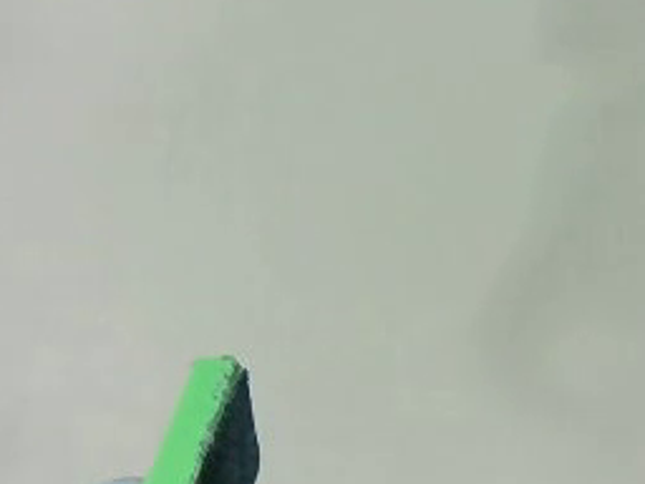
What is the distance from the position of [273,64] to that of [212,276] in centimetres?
8.0

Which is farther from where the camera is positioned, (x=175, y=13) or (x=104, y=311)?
(x=104, y=311)

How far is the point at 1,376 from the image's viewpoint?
36.0 cm

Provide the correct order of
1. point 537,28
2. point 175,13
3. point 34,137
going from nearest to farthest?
point 537,28 < point 175,13 < point 34,137

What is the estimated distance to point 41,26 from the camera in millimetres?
319

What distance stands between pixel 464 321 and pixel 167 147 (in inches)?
4.81

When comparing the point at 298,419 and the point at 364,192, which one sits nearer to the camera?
the point at 364,192

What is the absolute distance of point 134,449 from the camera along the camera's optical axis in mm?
356

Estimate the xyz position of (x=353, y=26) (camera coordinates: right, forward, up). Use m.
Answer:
(0.009, 0.299, 0.072)

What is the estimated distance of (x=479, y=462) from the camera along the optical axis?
0.33m

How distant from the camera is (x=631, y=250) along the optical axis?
0.991 ft

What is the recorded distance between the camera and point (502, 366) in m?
0.32

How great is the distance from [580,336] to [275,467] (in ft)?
0.42

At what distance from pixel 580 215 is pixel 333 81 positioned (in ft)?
0.32

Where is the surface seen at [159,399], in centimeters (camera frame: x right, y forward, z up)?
(-6.4, 34.8, -6.1)

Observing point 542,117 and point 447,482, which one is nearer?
point 542,117

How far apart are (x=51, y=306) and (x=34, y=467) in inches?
2.96

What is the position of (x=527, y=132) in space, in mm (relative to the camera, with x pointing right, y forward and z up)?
(69, 298, 37)

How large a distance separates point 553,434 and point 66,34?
0.23 m

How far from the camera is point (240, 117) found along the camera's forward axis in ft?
1.03

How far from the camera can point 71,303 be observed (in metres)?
0.34

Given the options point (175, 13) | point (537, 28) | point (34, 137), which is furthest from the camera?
point (34, 137)

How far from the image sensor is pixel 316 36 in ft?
0.99
